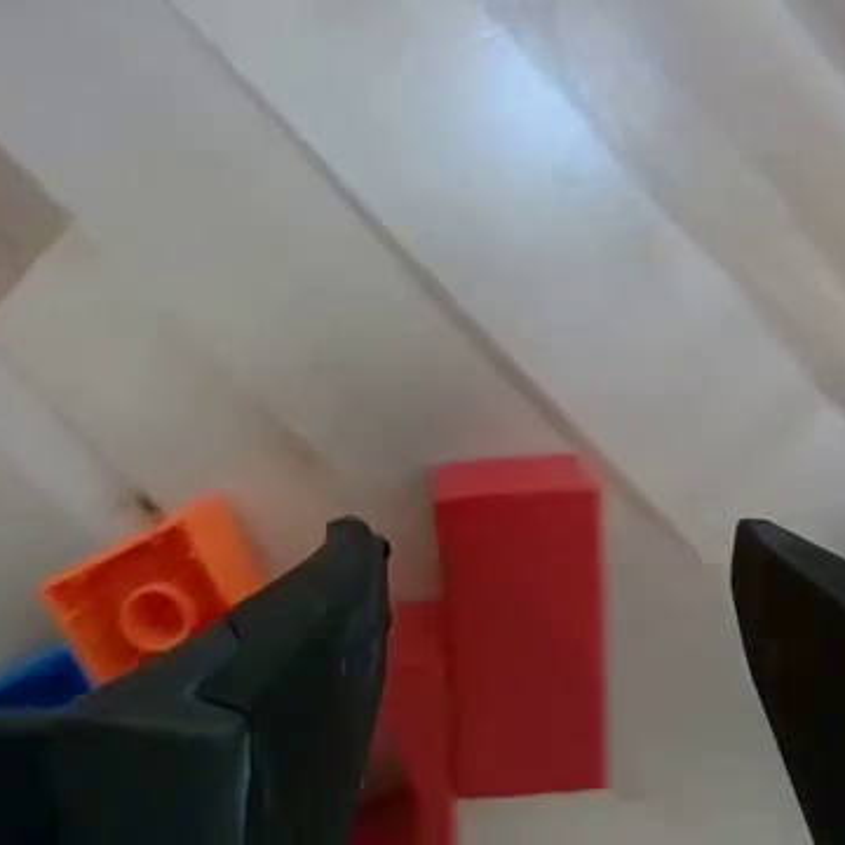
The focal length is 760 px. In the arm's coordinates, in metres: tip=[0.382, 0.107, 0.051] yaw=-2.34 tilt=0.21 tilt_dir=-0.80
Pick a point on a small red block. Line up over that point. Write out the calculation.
Small red block: pixel (515, 503)
Going straight down, the gripper lands at: (546, 511)
Error right in the image ~ -0.005 m
Error up in the image ~ 0.001 m
Image right, in the arm's axes = (cos(yaw), sin(yaw)) = (cos(-2.34), sin(-2.34)) = (-0.696, -0.718)
Image up, in the arm's axes = (-sin(yaw), cos(yaw)) = (0.718, -0.696)
Move = error right * image right + error up * image up = -0.005 * (-0.696, -0.718) + 0.001 * (0.718, -0.696) = (0.004, 0.003) m
New position = tip + move = (0.382, 0.107) + (0.004, 0.003) = (0.386, 0.110) m
Length of the move = sqrt(0.004**2 + 0.003**2) = 0.005 m
Lined up already (within 0.02 m)? 0.005 < 0.02, so yes
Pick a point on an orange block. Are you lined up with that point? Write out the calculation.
Orange block: pixel (144, 595)
Going straight down, the gripper lands at: (546, 511)
Error right in the image ~ -0.073 m
Error up in the image ~ -0.018 m
Image right, in the arm's axes = (cos(yaw), sin(yaw)) = (cos(-2.34), sin(-2.34)) = (-0.696, -0.718)
Image up, in the arm's axes = (-sin(yaw), cos(yaw)) = (0.718, -0.696)
Move = error right * image right + error up * image up = -0.073 * (-0.696, -0.718) + (-0.018) * (0.718, -0.696) = (0.038, 0.065) m
New position = tip + move = (0.382, 0.107) + (0.038, 0.065) = (0.420, 0.172) m
Length of the move = sqrt(0.038**2 + 0.065**2) = 0.075 m
Lined up (within 0.02 m)? 0.075 >= 0.02, so no
